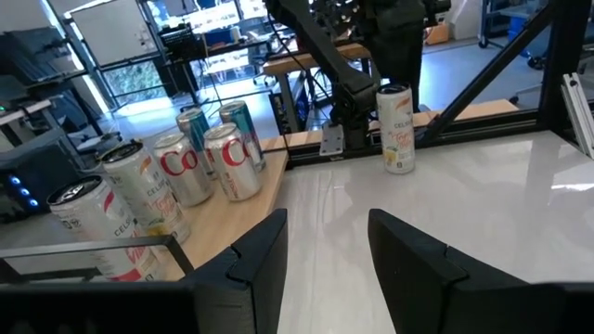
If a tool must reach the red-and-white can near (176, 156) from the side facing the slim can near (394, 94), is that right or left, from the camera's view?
right
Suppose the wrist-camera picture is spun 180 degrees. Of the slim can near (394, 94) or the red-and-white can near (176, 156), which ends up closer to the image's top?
the red-and-white can
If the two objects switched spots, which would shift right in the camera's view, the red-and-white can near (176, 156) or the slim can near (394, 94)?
the red-and-white can
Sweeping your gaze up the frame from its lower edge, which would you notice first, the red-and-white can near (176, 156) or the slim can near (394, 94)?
the red-and-white can
